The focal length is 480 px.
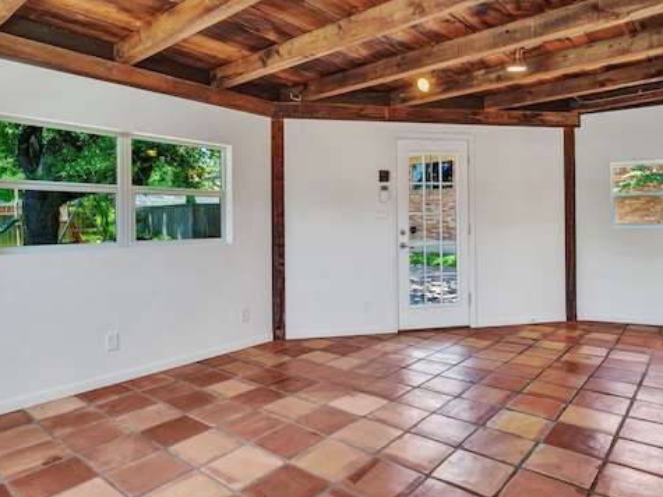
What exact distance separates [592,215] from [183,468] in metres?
4.64

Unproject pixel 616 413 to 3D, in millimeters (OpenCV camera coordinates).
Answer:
(1669, 966, 2754)

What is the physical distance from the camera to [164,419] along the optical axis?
287cm

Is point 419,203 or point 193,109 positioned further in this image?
point 419,203

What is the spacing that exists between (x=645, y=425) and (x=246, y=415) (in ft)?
7.41

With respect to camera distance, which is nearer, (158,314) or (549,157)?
(158,314)

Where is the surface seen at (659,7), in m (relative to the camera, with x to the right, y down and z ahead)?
(1.76, -1.29, 2.43)

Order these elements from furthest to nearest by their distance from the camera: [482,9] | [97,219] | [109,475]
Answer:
[97,219], [482,9], [109,475]

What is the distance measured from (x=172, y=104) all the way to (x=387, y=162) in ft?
6.75

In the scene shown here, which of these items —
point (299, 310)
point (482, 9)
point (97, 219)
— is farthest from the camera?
point (299, 310)

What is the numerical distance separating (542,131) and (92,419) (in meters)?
4.78

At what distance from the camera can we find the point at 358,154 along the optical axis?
4625 millimetres

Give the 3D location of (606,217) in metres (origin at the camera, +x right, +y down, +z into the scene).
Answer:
(2.94, -0.34, 4.95)

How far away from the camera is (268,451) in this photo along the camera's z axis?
2.44 meters

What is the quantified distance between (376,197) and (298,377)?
6.46ft

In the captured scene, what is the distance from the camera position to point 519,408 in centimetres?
287

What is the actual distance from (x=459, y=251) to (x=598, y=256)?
1.54 metres

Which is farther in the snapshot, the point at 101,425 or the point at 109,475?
the point at 101,425

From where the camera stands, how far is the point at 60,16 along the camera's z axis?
290 centimetres

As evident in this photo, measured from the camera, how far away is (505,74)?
3.79m

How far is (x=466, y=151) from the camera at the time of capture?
191 inches

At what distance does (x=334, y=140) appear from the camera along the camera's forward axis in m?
4.57

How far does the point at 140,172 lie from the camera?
363 centimetres
